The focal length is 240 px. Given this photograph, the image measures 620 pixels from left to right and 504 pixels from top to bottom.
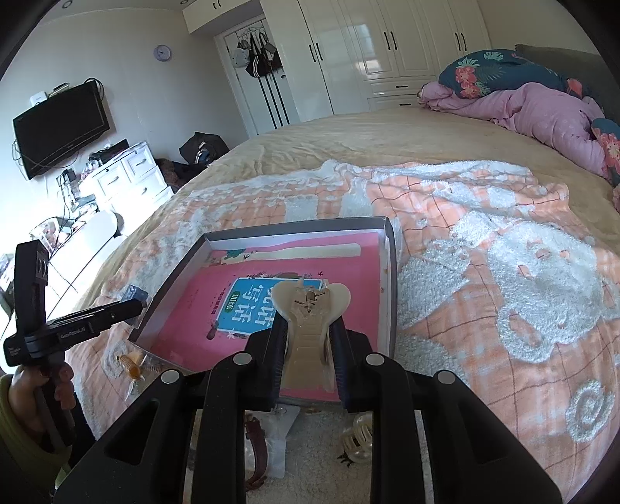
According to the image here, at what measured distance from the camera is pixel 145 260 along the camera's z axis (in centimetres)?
46.5

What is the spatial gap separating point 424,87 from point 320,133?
0.734 meters

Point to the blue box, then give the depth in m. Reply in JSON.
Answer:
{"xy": [133, 294], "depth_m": 0.206}

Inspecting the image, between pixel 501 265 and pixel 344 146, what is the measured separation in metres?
0.649

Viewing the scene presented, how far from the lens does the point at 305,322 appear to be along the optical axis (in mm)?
114

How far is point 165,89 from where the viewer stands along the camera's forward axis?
5.334ft

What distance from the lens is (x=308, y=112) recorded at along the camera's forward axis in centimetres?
232.7

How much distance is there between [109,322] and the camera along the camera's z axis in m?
0.170

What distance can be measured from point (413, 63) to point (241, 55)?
221.1 cm

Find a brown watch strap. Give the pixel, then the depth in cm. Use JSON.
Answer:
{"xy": [259, 449], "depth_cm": 12.3}

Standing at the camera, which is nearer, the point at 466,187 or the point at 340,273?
the point at 340,273

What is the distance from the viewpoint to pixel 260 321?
0.256 meters

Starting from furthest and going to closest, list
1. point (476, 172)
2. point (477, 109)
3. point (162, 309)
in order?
point (477, 109) > point (476, 172) > point (162, 309)

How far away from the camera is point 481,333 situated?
163mm

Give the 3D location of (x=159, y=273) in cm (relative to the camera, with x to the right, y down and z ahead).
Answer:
(-29.5, 3.7, 40.4)

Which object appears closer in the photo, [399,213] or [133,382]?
[133,382]

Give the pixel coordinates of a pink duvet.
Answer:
[543, 113]

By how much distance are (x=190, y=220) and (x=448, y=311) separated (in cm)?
59.4

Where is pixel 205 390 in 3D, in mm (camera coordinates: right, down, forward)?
(-33, 44, 63)

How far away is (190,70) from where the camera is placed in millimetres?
1878
